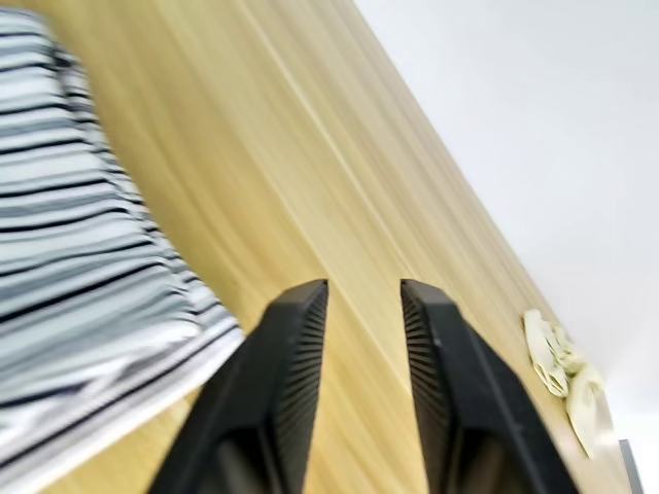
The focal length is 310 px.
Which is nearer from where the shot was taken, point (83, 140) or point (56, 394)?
point (56, 394)

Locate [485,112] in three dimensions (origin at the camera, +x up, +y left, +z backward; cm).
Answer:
(29.4, -28.8, -60.6)

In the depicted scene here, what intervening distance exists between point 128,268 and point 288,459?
139 mm

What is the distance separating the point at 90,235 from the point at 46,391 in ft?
0.244

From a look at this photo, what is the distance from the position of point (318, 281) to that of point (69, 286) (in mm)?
118

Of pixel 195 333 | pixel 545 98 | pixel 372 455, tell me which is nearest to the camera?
pixel 195 333

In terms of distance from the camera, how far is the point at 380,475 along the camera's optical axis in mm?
229

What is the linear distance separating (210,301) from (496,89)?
0.652 meters

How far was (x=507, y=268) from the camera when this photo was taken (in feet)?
2.021

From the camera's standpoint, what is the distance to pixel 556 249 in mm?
620

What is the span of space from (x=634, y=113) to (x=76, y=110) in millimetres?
737

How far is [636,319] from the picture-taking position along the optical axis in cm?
58.4

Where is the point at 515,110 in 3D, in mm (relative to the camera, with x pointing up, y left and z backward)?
(287, -333, -583)

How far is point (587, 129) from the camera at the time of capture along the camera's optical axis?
0.542 m

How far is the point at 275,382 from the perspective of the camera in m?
0.064

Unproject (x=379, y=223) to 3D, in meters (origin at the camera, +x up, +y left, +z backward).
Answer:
(0.047, -0.050, -0.360)

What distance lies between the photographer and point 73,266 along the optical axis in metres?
0.144

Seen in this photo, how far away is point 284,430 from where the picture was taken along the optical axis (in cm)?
6.3

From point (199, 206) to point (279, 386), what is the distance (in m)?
0.196

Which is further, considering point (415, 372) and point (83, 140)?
point (83, 140)

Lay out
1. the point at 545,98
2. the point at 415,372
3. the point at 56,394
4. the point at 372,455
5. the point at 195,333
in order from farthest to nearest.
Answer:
the point at 545,98
the point at 372,455
the point at 195,333
the point at 56,394
the point at 415,372

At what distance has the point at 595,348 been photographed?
632 mm

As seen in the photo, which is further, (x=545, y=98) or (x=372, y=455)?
(x=545, y=98)
